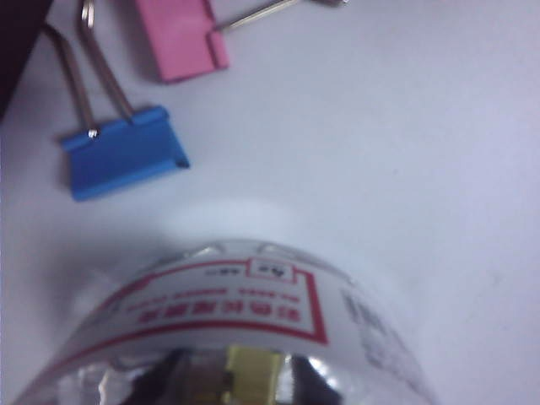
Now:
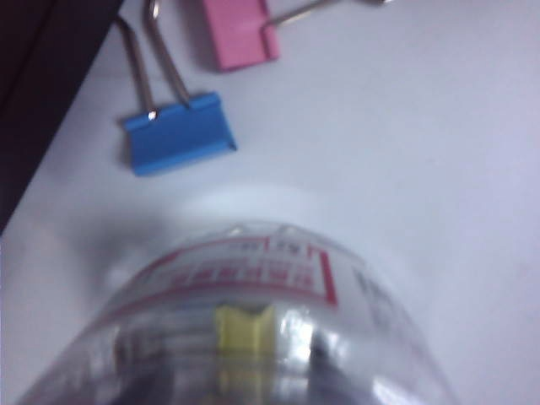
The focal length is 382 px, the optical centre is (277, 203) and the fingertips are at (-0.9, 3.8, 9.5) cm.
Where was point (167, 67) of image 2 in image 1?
[106, 79]
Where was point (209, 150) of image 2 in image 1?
[159, 169]
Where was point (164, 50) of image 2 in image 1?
[103, 61]
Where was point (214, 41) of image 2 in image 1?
[154, 50]
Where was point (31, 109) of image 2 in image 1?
out of view
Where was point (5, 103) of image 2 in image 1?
out of view
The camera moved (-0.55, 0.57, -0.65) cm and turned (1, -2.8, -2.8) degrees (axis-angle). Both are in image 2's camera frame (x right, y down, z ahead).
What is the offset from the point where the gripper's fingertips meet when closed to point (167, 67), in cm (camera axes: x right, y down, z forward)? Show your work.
In image 1: (106, 79)
Lens distortion: small
Corrected for the turn = (106, 79) rotated by (-1, 2.8, 2.8) degrees = (135, 81)
Disparity in x = 135 - 167 = -32 px
Pixels from centre = 135 - 277 = -142 px
Depth = (focal length × move right - pixels from centre × move ahead) / disparity = (382 × (-0.55) - (-142) × (-0.65)) / (-32) = (-210.1 - 92.3) / (-32) = -302.4 / (-32) = 9.4 cm
Right of the camera = (x - centre x) × depth / focal length = (167 - 277) × 9.4 / 382 = -2.7 cm
Down from the camera = (y - centre y) × depth / focal length = (67 - 203) × 9.4 / 382 = -3.3 cm
From the fingertips = (right, down, depth) - fingertips = (-2.7, -3.3, 9.4) - (-0.9, 3.8, 9.5) = (-1.8, -7.1, -0.1) cm
Would closing now pinch that exact spot? no
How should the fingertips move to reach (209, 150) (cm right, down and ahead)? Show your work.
In image 1: (159, 169)
Lens distortion: small
Corrected for the turn = (159, 169) rotated by (-1, 2.8, 2.8) degrees = (181, 171)
Disparity in x = 181 - 209 = -28 px
Pixels from centre = 181 - 277 = -96 px
Depth = (focal length × move right - pixels from centre × move ahead) / disparity = (382 × (-0.55) - (-96) × (-0.65)) / (-28) = (-210.1 - 62.4) / (-28) = -272.5 / (-28) = 9.7 cm
Right of the camera = (x - centre x) × depth / focal length = (209 - 277) × 9.7 / 382 = -1.7 cm
Down from the camera = (y - centre y) × depth / focal length = (150 - 203) × 9.7 / 382 = -1.3 cm
From the fingertips = (right, down, depth) - fingertips = (-1.7, -1.3, 9.7) - (-0.9, 3.8, 9.5) = (-0.8, -5.1, 0.2) cm
Would closing now pinch that exact spot? no
